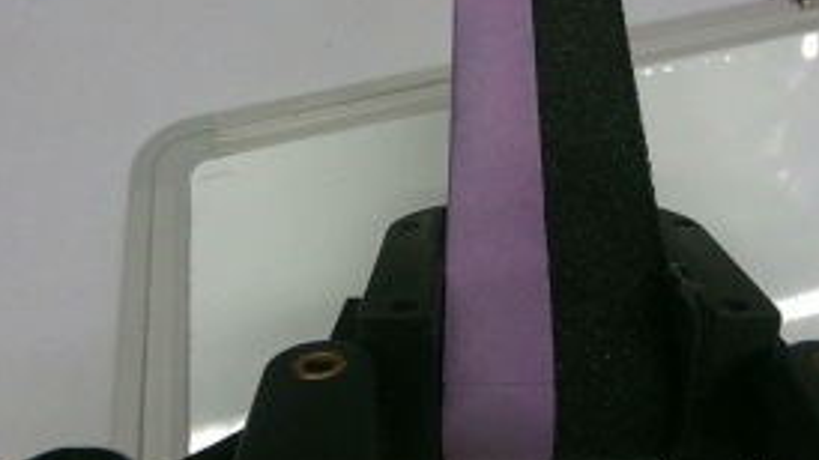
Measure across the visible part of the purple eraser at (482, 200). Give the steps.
Actual size ≈ 1.1 cm
Opposite edges: (449, 200), (542, 200)
Size in the image = 542 - 449 = 93 px
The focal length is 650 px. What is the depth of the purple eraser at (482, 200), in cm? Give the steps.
Depth = focal length * actual size / size in the image = 650 * 1.1 / 93 = 7.7 cm
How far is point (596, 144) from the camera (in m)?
0.08
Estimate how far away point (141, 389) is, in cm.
16.0
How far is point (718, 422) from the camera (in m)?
0.07
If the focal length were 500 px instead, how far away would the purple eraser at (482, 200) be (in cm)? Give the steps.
Depth = focal length * actual size / size in the image = 500 * 1.1 / 93 = 5.9 cm
